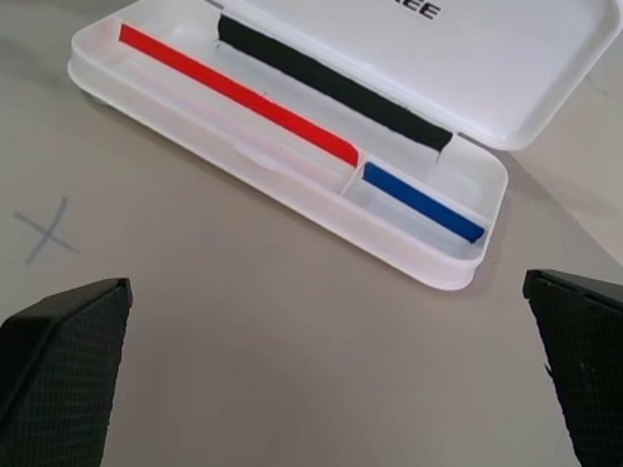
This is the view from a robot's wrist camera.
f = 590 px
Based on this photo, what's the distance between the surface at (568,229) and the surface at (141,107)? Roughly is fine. 22 centimetres
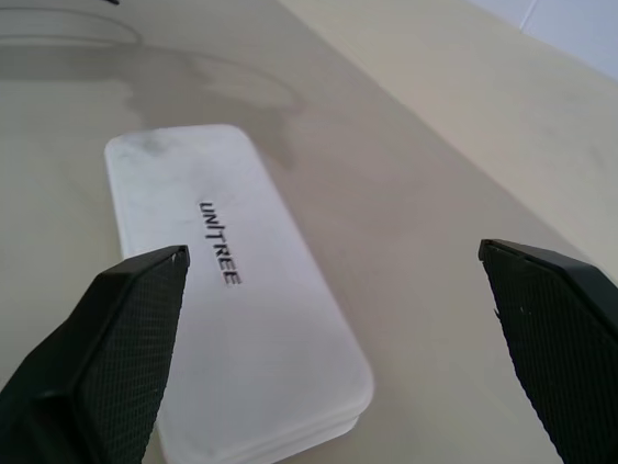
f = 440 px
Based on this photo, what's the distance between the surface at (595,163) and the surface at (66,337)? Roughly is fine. 50 centimetres
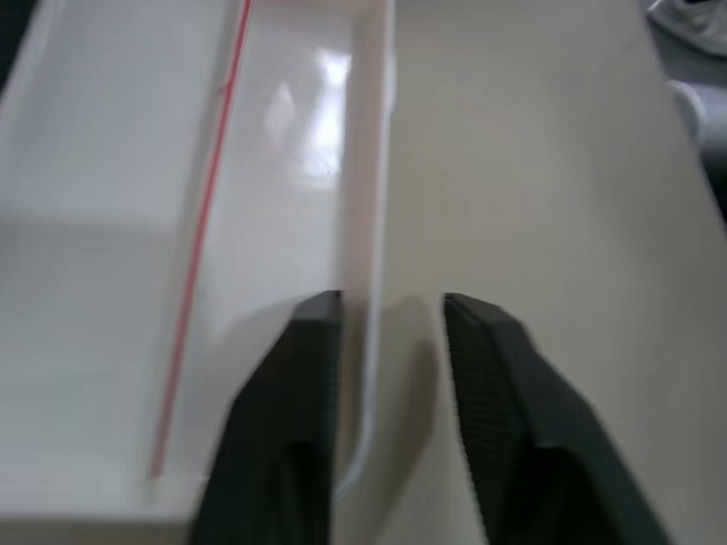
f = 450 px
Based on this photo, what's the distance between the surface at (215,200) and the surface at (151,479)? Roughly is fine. 7 centimetres
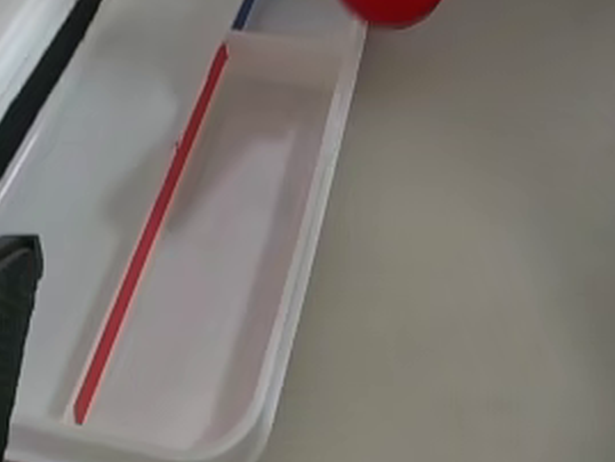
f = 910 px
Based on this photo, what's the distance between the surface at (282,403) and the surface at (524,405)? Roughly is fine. 6 centimetres
